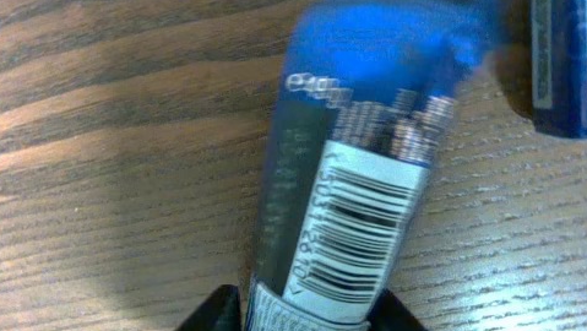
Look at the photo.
Input: How far is the spot at (509,233) from where the picture was taken?
A. 6 cm B. 9 cm C. 25 cm D. 15 cm
Output: B
Input: Would you say the spot at (90,123) is behind the spot at (327,152), depth-wise, from the camera's view?
A. No B. Yes
Output: B
Input: Looking at this photo, what's the depth of the spot at (315,152)?
A. 10 cm B. 7 cm C. 4 cm
Output: B
Input: How far is the spot at (38,291) from me, looking through this camera?
A. 7 cm B. 11 cm C. 17 cm D. 5 cm
Output: B
Input: Depth of the spot at (447,177) from the viewer?
A. 5 cm B. 9 cm
Output: B
Input: please estimate depth for the spot at (195,272)
A. 11 cm B. 5 cm C. 3 cm D. 21 cm
Output: A
Input: How far off is the spot at (195,272) from the spot at (327,152)?
A. 3 cm B. 6 cm
Output: B
